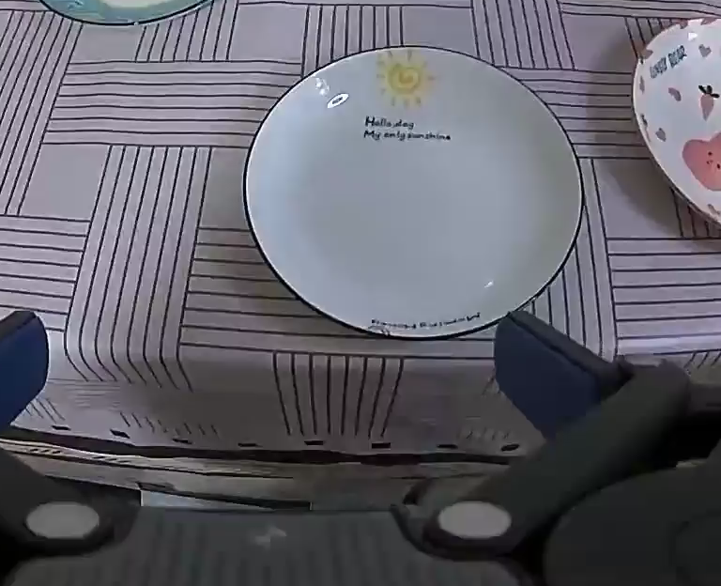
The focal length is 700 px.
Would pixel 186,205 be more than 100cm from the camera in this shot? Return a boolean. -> False
